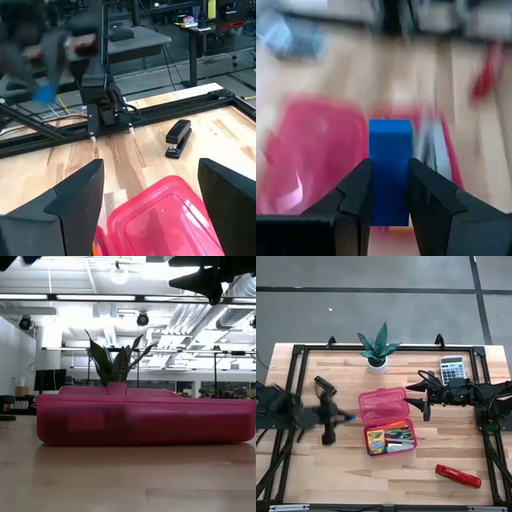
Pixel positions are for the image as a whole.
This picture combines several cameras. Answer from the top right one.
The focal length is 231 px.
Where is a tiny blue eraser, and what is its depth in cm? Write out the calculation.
Pixel: (389, 167)
Edge pixels: (390, 119), (390, 225)
Size in the image = 225 - 119 = 106 px
Physical size ~ 4.5 cm
Distance = focal length * physical size / size in the image = 231 * 4.5 / 106 = 9.8 cm
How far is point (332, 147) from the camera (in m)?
0.41
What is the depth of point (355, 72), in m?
0.54
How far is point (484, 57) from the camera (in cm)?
59.8
